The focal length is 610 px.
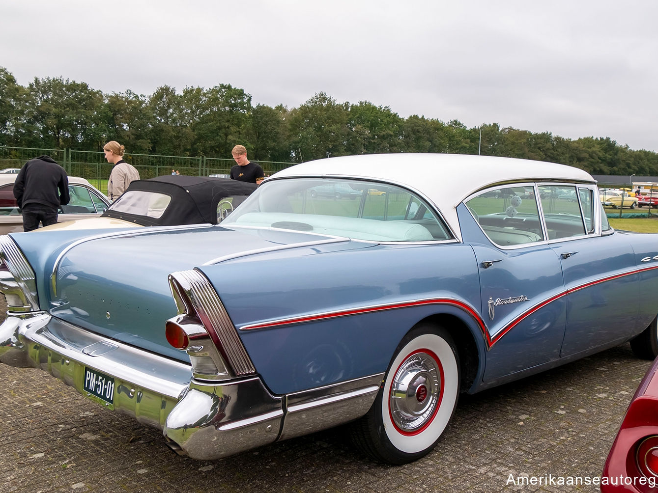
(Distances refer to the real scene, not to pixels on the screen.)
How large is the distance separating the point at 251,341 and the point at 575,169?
10.8ft

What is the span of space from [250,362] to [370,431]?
32.5 inches

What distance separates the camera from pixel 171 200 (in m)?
6.36

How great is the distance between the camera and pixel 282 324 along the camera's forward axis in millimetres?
2299

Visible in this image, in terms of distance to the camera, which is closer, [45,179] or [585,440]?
[585,440]

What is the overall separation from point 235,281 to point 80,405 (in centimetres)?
211

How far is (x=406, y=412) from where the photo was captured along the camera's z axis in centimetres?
295

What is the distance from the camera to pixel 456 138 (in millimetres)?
79011

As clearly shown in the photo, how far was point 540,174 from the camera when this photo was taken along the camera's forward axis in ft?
13.4

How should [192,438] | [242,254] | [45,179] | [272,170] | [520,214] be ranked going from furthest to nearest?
[272,170] > [45,179] > [520,214] > [242,254] > [192,438]

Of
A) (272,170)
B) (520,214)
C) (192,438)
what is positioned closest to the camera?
(192,438)

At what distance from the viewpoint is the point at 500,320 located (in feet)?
10.8

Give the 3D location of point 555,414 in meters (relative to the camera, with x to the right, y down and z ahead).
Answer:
(1.38, 1.03, 3.70)

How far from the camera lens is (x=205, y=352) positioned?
2.17 metres

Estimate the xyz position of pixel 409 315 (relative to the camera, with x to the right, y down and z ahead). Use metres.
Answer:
(0.37, 0.31, 2.77)

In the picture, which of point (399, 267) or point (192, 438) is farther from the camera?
point (399, 267)

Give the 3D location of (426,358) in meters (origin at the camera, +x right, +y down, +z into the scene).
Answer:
(0.48, 0.55, 3.01)

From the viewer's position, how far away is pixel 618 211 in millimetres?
31871

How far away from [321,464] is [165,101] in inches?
2437

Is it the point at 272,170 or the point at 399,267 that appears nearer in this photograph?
the point at 399,267

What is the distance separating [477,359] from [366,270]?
0.96m

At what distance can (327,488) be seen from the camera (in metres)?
2.73

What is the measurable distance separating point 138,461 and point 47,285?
1.01 m
